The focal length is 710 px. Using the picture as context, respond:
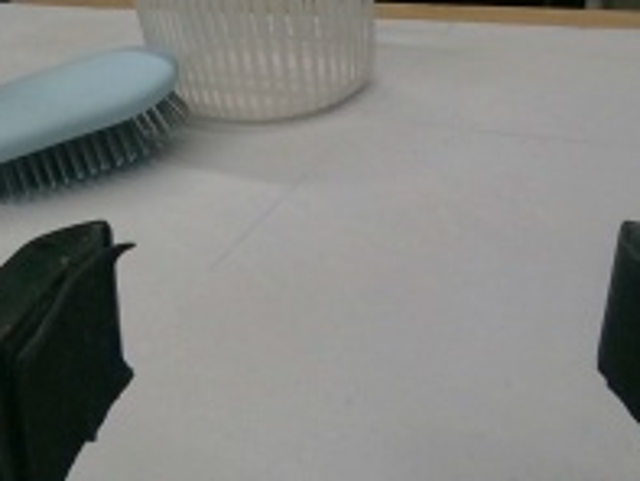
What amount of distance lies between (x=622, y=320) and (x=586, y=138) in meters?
0.237

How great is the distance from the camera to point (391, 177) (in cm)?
30.2

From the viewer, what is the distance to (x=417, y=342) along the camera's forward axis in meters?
0.216

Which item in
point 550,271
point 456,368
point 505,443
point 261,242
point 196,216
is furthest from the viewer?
point 196,216

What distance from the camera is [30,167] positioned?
328mm

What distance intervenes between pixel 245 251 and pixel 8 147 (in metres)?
0.122

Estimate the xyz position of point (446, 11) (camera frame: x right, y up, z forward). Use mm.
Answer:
(94, 171, 528)

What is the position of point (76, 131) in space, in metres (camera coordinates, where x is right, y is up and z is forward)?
(-0.108, 0.048, 0.310)

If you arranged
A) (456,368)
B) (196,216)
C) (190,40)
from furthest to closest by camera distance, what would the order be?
(190,40)
(196,216)
(456,368)

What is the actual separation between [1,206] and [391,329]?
7.86 inches

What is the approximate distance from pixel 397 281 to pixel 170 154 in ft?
0.506

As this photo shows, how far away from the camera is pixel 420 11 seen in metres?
0.529

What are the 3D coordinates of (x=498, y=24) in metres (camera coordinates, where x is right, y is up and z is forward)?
(0.113, 0.138, 0.453)

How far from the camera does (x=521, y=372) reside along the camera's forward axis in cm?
20.2

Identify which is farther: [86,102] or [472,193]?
[86,102]

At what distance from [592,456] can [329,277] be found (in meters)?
0.105

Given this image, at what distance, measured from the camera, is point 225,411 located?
7.92 inches

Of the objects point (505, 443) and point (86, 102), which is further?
point (86, 102)

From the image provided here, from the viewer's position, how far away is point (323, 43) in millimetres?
343

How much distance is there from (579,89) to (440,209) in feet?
0.430

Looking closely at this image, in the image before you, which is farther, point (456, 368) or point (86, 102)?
point (86, 102)

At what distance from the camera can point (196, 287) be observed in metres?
0.252

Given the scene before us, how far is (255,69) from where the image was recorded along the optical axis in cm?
34.0
